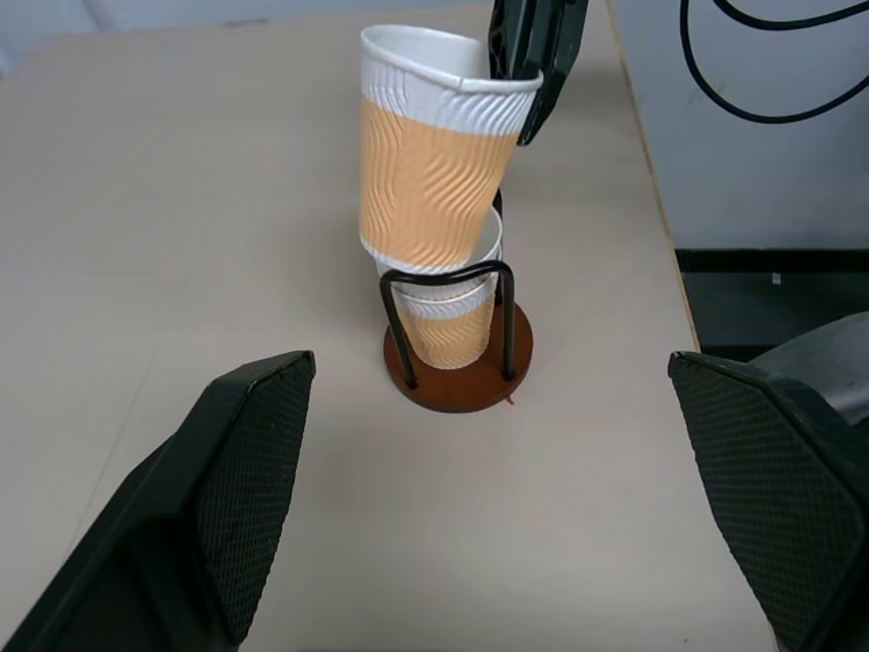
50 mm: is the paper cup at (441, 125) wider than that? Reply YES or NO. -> YES
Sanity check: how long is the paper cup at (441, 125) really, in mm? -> It comes to about 104 mm.
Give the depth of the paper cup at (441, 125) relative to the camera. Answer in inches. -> 7.8 in from the camera.
